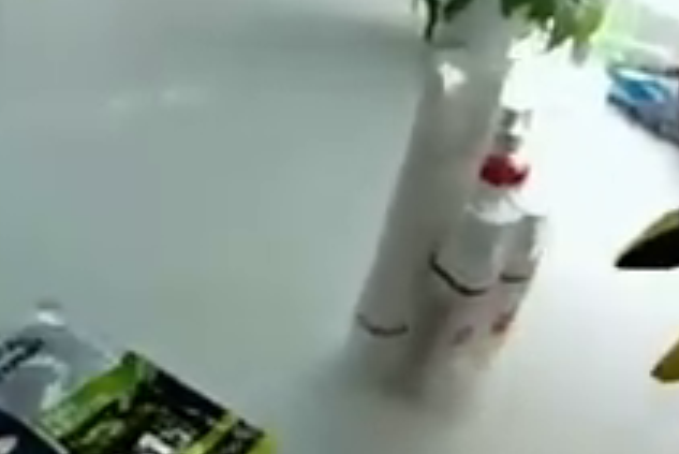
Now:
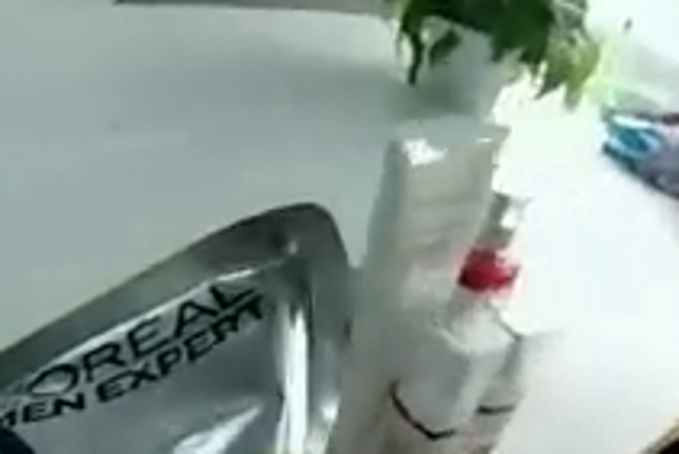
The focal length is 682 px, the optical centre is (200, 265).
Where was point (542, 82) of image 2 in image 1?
[550, 36]
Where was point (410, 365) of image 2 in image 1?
[445, 233]
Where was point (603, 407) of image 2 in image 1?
[605, 307]
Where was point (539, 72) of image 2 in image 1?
[546, 28]
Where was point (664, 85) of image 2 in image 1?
[667, 42]
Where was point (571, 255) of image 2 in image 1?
[576, 188]
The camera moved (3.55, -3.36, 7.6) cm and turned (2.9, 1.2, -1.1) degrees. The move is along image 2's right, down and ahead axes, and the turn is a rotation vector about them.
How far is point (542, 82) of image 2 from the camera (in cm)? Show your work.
Match in image 1: (550, 36)
Lens distortion: too large to triangulate
Depth ≈ 94.3 cm
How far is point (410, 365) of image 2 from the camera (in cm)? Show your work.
Match in image 1: (445, 233)
Lens distortion: too large to triangulate
Depth ≈ 25.1 cm
